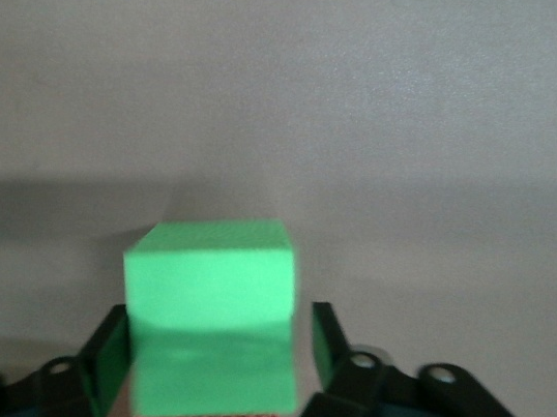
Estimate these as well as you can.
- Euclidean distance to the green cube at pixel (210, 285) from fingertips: 1.2 in
